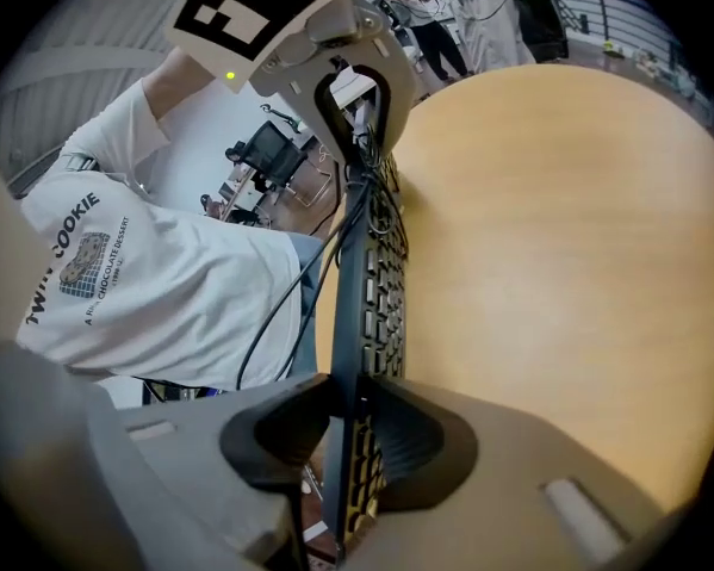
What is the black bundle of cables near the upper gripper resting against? The black bundle of cables is resting against the keyboard.
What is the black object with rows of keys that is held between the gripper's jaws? A keyboard.
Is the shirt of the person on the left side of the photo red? No, it is white.
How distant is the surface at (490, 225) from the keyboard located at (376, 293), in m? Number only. 0.175
